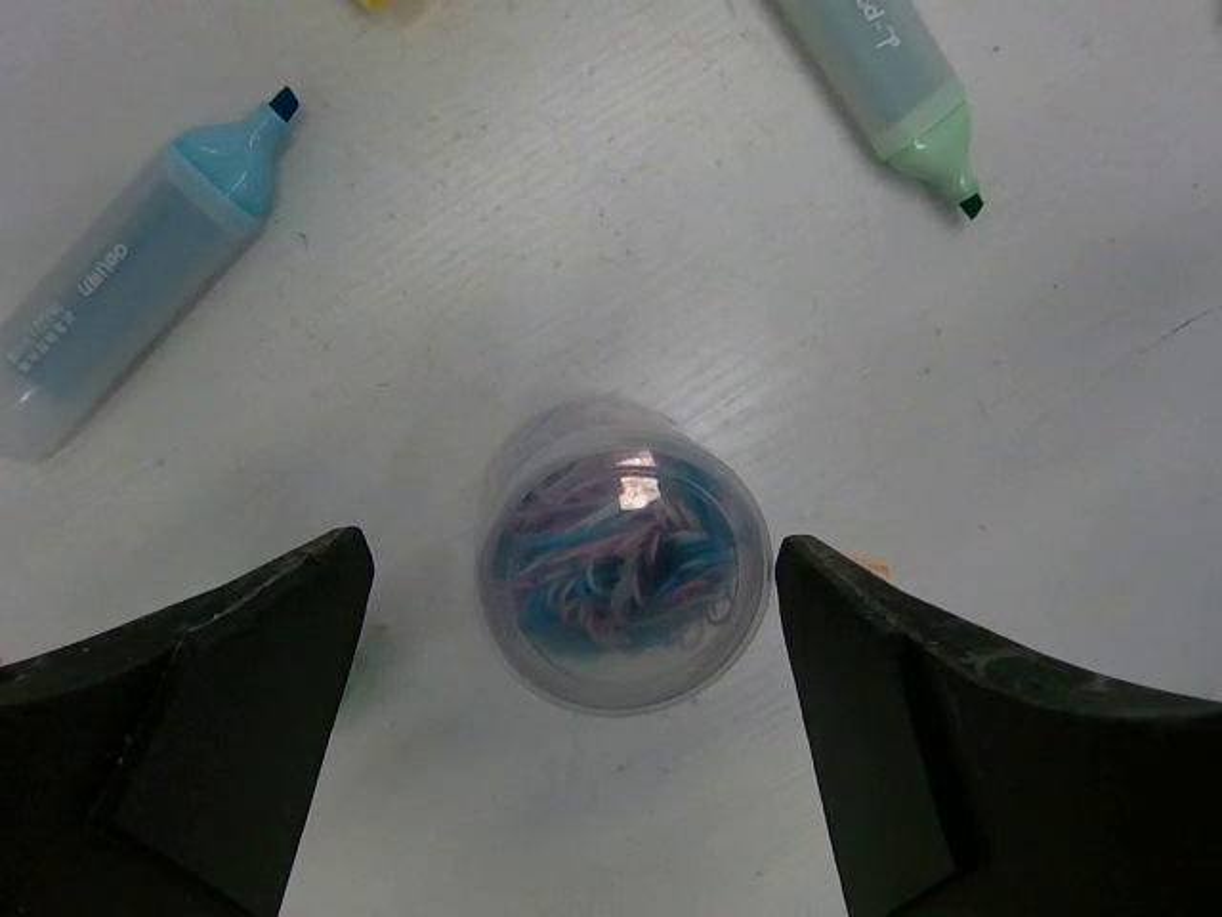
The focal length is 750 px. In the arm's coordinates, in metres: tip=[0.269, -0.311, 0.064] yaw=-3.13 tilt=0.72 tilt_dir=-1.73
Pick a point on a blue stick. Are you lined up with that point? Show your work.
Blue stick: pixel (144, 268)
Going straight down, the gripper lands at: (569, 549)
Gap right in the image ≈ -0.088 m
Gap up in the image ≈ 0.056 m
Image right, in the arm's axes = (cos(yaw), sin(yaw)) = (cos(-3.13), sin(-3.13)) = (-1.000, -0.012)
Image up, in the arm's axes = (-sin(yaw), cos(yaw)) = (0.012, -1.000)
Move = gap right * image right + gap up * image up = -0.088 * (-1.000, -0.012) + 0.056 * (0.012, -1.000) = (0.089, -0.055) m
Goal = tip + move = (0.269, -0.311) + (0.089, -0.055) = (0.358, -0.366) m
Length of the move = sqrt(0.089^2 + (-0.055)^2) = 0.105 m
Lined up (within 0.02 m)? 0.105 >= 0.02, so no
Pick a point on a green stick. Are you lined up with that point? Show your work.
Green stick: pixel (888, 86)
Going straight down, the gripper lands at: (569, 549)
Gap right in the image ≈ 0.077 m
Gap up in the image ≈ 0.099 m
Image right, in the arm's axes = (cos(yaw), sin(yaw)) = (cos(-3.13), sin(-3.13)) = (-1.000, -0.012)
Image up, in the arm's axes = (-sin(yaw), cos(yaw)) = (0.012, -1.000)
Move = gap right * image right + gap up * image up = 0.077 * (-1.000, -0.012) + 0.099 * (0.012, -1.000) = (-0.076, -0.100) m
Goal = tip + move = (0.269, -0.311) + (-0.076, -0.100) = (0.193, -0.411) m
Length of the move = sqrt((-0.076)^2 + (-0.100)^2) = 0.126 m
Lined up (within 0.02 m)? 0.126 >= 0.02, so no
